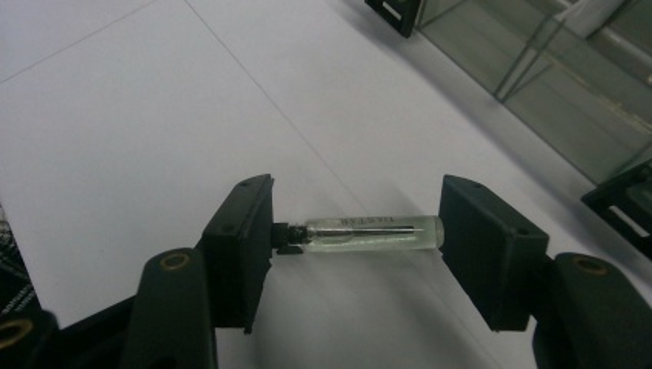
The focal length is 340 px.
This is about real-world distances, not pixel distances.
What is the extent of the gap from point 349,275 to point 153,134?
0.097 metres

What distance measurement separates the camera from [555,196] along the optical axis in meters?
0.119

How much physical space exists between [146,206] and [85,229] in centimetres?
2.3

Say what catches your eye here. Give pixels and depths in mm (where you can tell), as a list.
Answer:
- small clear tube (374, 231)
- white table (116, 116): 140 mm

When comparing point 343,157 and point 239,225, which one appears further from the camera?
point 343,157

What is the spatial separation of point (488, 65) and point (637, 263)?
0.275 feet

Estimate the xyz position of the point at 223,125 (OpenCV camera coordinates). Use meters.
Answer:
(-0.041, -0.024, 0.136)

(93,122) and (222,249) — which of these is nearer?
(222,249)

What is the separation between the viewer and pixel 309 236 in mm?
84

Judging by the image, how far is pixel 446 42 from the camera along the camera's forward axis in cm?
13.5

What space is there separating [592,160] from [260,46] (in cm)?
13.7

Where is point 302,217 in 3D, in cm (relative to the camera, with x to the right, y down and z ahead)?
(-0.8, 1.2, 12.1)

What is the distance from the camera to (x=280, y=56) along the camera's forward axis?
14.8cm

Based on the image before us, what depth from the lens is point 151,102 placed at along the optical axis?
142 millimetres

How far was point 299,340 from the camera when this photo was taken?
106 mm

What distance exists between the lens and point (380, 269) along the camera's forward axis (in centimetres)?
11.3

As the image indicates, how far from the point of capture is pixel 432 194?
4.80 inches

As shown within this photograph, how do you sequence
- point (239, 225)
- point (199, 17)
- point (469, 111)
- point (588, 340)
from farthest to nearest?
point (199, 17)
point (469, 111)
point (239, 225)
point (588, 340)
